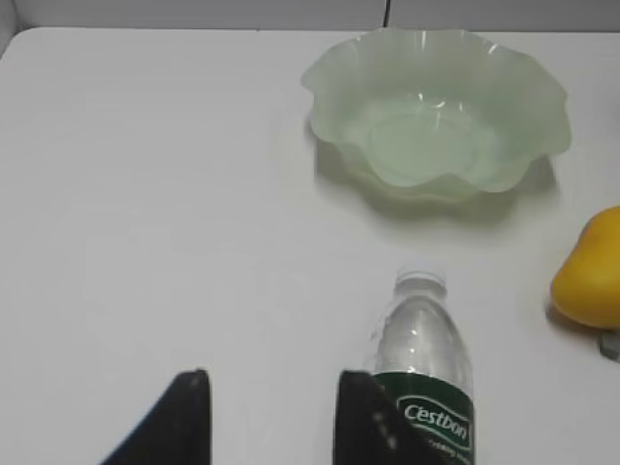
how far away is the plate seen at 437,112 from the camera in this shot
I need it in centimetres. around 59.2 cm
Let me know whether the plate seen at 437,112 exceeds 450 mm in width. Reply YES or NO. NO
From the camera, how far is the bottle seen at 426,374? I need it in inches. around 13.9 in
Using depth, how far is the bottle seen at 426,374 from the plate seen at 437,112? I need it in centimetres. around 31.3 cm
